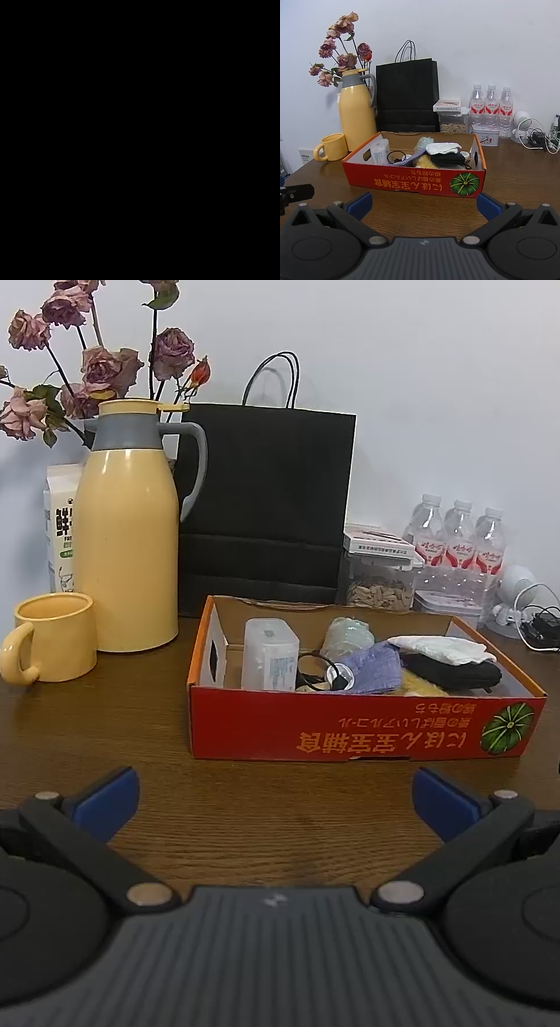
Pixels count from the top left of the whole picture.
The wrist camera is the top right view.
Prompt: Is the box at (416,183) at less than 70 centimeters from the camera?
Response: Yes.

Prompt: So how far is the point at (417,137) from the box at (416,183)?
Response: 23.3 centimeters.

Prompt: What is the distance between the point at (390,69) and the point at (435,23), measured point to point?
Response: 30.3 centimeters.

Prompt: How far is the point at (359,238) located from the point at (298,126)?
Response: 142.7 centimeters.

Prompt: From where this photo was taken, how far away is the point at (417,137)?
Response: 53.9 centimeters.

